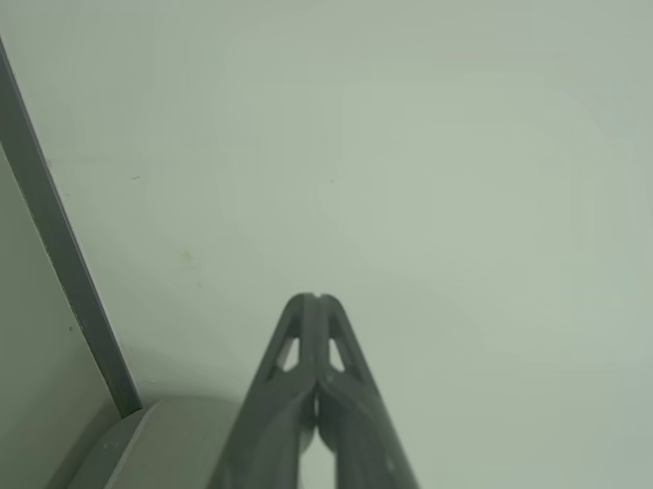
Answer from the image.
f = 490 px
**Question:** the camera and the surface at (463, 125) more than 94 centimeters apart?
[A] No
[B] Yes
**Answer:** [A] No

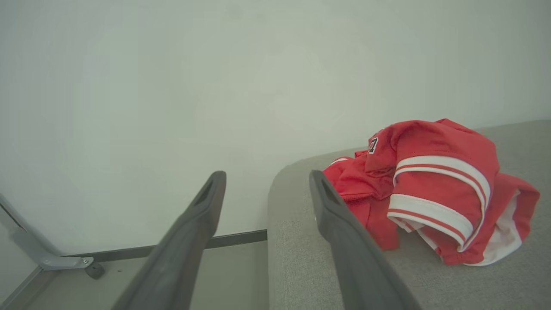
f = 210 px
**Question:** the camera and the surface at (467, 219) more than 30 centimeters apart?
[A] No
[B] Yes
**Answer:** [A] No

